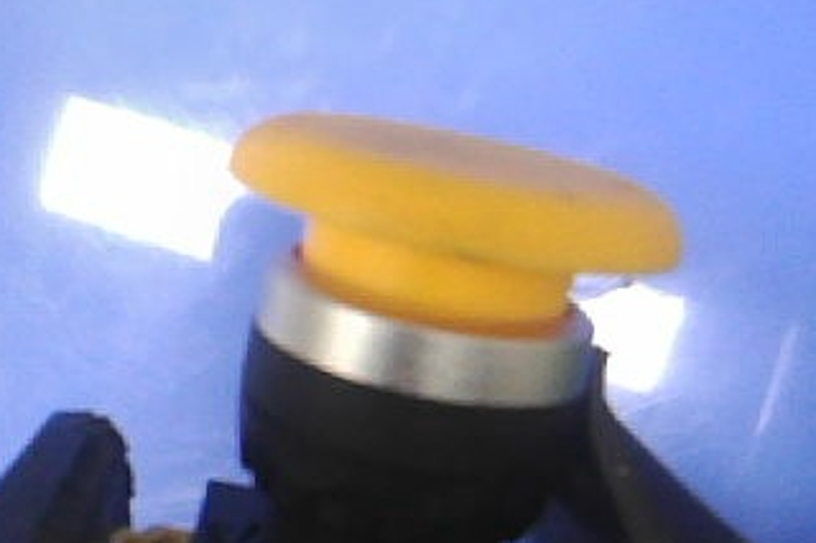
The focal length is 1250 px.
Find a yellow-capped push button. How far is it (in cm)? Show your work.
Pixel: (442, 228)
Edge pixels: (259, 192), (652, 271)
Apparent size = sqrt((652 - 259)^2 + (271 - 192)^2) = 401 px
True size: about 3.6 cm
Depth = focal length * true size / apparent size = 1250 * 3.6 / 401 = 11.2 cm
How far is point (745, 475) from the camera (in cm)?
17.8
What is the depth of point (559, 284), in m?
0.113
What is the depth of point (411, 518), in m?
0.097
